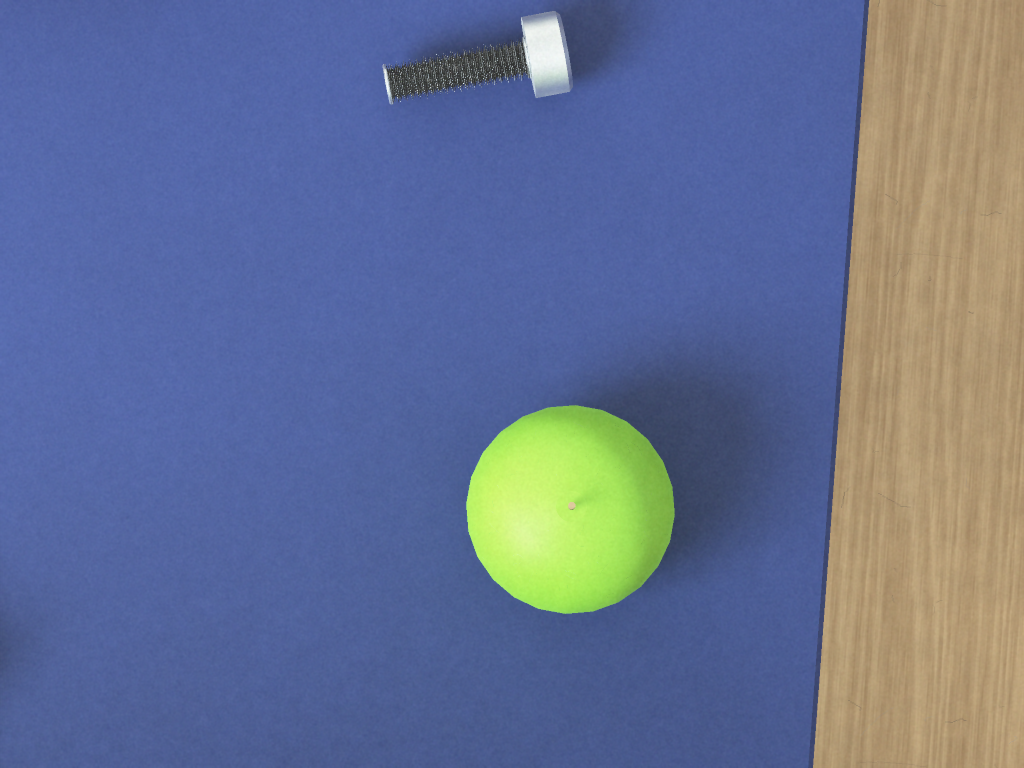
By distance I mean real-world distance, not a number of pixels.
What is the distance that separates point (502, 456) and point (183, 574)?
13.8 centimetres

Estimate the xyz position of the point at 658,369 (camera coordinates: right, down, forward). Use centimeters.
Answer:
(5.5, -0.5, 101.5)

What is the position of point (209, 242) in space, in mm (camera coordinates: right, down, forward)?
(-114, -53, 1020)

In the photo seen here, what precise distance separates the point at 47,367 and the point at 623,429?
8.72 inches

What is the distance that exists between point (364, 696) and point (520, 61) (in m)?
0.242

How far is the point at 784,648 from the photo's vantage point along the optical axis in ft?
3.301

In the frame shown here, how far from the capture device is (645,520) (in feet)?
3.119

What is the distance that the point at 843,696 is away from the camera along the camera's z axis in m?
1.692

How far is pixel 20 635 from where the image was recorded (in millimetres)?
1009

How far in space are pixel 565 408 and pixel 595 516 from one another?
0.047 meters

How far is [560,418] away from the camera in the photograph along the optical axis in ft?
3.150

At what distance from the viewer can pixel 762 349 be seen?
3.330 feet

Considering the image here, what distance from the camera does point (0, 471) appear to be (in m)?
1.014

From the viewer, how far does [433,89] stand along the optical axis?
1007 millimetres

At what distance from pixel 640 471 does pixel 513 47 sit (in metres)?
0.170

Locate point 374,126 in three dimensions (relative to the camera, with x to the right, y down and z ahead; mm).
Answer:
(-52, -97, 1023)

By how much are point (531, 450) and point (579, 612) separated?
6.3 cm

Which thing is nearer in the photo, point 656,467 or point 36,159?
point 656,467

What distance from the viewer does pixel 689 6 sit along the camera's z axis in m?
1.025
